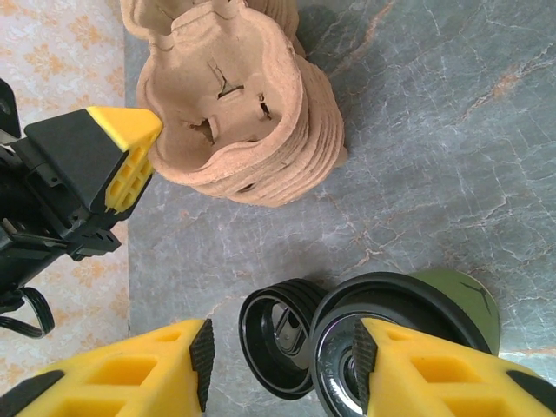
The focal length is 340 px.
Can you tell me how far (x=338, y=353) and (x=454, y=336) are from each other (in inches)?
2.09

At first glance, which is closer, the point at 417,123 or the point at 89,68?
the point at 417,123

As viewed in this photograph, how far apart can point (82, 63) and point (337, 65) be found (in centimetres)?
51.9

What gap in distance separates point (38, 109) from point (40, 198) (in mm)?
477

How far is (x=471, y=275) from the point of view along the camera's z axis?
0.231 m

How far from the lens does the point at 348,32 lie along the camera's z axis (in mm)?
290

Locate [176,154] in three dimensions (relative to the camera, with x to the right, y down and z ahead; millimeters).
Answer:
(-69, -34, 222)

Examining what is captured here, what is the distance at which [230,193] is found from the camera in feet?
0.749

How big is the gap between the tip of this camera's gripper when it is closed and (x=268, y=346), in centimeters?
23.1

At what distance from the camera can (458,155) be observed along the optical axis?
0.772ft

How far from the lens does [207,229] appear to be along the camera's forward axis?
42.6 centimetres

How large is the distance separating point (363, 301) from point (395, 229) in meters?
0.127

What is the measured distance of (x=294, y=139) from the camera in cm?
19.7

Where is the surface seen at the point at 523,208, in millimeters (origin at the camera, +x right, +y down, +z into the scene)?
(152, 2, 211)

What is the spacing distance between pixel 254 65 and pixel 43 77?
517 mm

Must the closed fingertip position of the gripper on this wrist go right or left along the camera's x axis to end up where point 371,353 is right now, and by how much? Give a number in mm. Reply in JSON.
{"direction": "right", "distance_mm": 20}

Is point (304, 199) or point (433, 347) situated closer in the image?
point (433, 347)

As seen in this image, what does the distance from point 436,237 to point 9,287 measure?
272 millimetres

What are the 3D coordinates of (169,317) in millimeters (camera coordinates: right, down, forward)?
(-162, 162, 489)

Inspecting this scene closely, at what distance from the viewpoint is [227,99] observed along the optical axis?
0.774 feet

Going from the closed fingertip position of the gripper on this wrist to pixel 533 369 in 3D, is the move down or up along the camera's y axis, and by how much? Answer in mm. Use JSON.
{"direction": "down", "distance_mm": 67}

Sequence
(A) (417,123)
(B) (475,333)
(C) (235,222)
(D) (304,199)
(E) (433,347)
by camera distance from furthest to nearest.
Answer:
(C) (235,222)
(D) (304,199)
(A) (417,123)
(B) (475,333)
(E) (433,347)

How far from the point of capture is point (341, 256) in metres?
0.299

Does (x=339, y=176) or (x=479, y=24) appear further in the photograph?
(x=339, y=176)

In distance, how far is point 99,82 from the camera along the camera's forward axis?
618 millimetres

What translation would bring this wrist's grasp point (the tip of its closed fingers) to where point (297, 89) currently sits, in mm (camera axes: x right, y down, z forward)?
(9, -100, 95)

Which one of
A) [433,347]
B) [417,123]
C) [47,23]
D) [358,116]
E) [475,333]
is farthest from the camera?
[47,23]
